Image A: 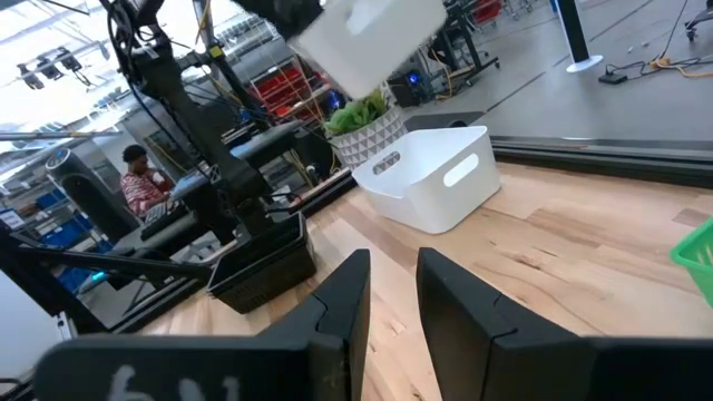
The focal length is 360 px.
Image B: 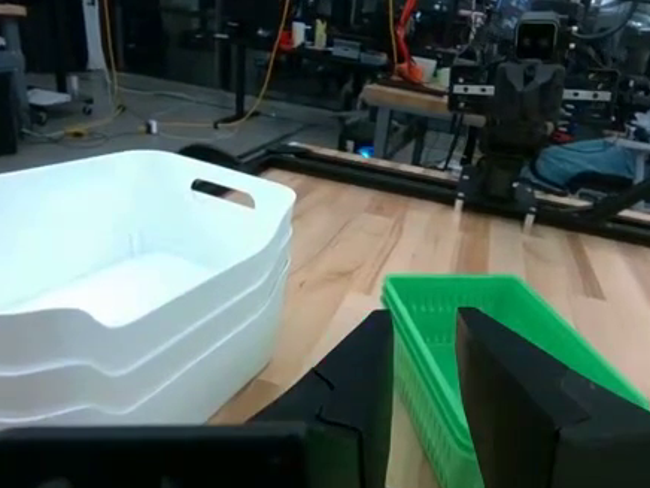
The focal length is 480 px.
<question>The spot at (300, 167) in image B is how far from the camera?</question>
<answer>32.1 inches</answer>
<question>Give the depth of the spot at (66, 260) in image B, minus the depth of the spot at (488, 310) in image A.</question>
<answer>11.7 inches</answer>
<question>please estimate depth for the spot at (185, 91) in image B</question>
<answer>173.0 inches</answer>
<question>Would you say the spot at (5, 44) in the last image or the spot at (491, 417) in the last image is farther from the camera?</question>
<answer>the spot at (5, 44) in the last image</answer>
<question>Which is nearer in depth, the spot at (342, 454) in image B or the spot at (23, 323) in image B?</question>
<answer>the spot at (342, 454) in image B</answer>
